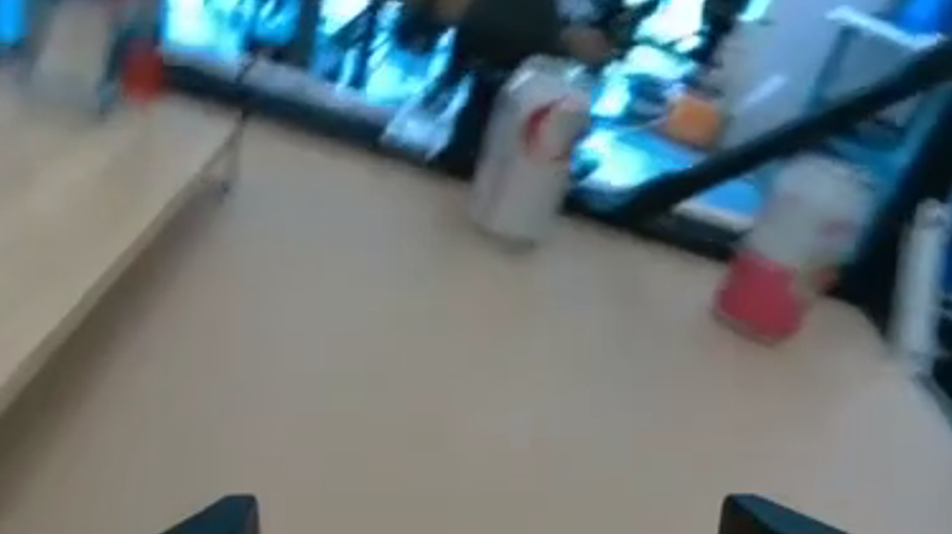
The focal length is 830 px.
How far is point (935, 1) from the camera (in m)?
2.90
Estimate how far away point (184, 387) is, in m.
0.37
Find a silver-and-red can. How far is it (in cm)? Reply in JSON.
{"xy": [795, 253], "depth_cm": 55.9}
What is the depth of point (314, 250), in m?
0.52
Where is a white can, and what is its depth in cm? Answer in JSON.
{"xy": [540, 118], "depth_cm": 57.0}
